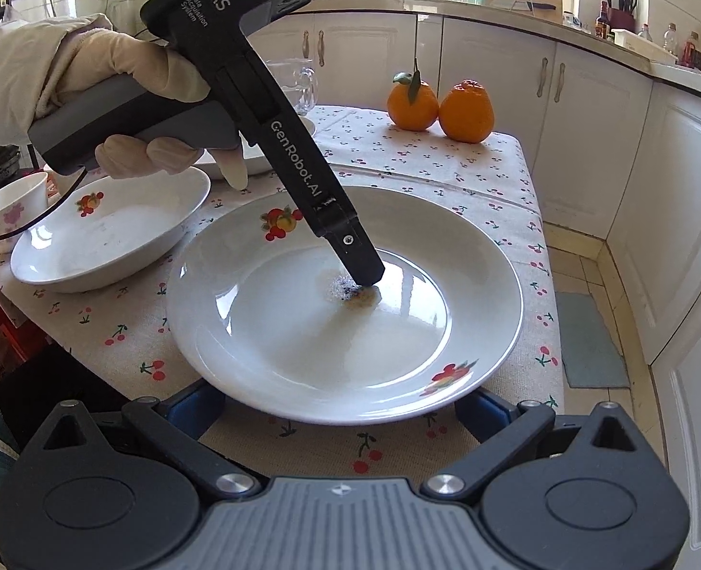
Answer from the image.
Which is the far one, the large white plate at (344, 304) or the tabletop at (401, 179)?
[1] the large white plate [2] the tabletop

[2] the tabletop

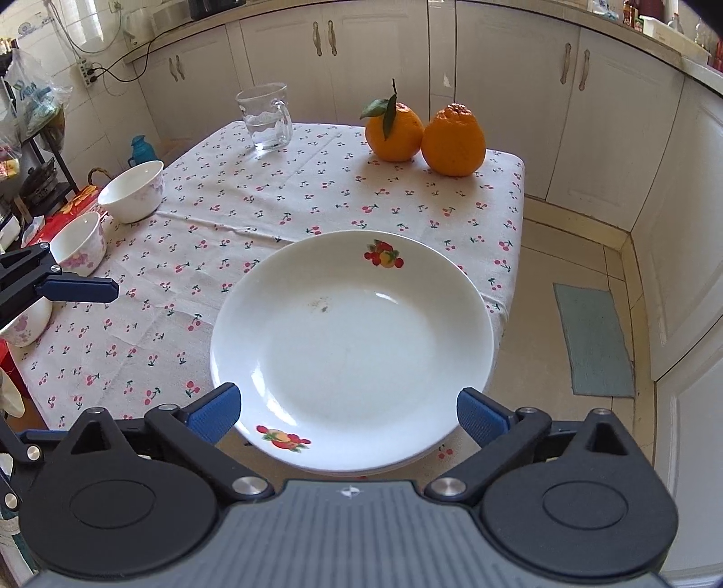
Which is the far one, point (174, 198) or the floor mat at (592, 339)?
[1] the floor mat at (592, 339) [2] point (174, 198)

[1] the floor mat at (592, 339)

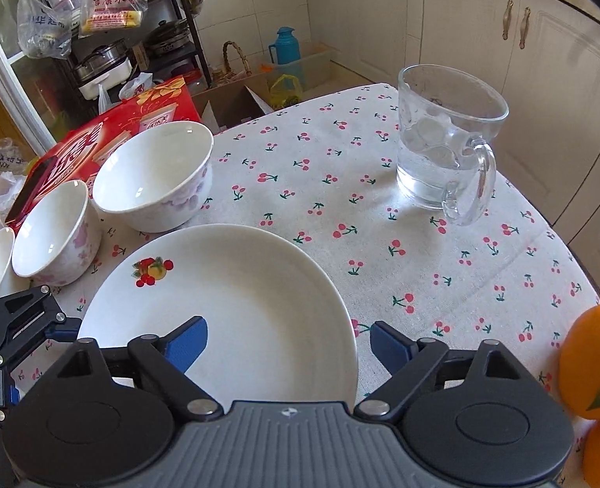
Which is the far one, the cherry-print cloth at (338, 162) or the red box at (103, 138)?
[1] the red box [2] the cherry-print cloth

[1] the red box

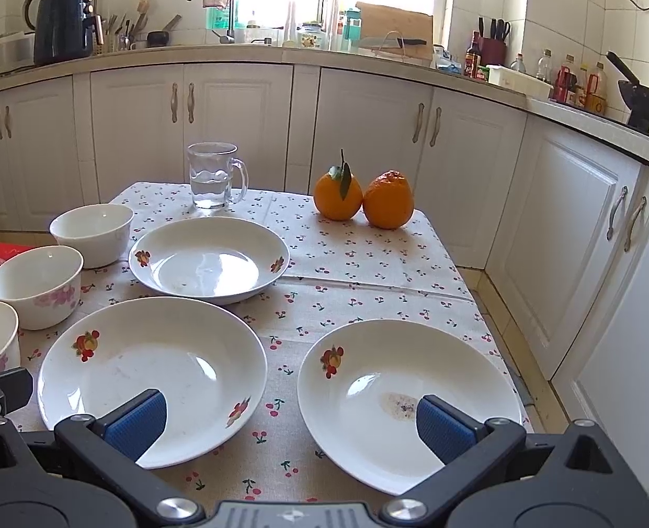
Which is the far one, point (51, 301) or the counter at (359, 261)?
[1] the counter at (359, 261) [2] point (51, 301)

[1] the counter at (359, 261)

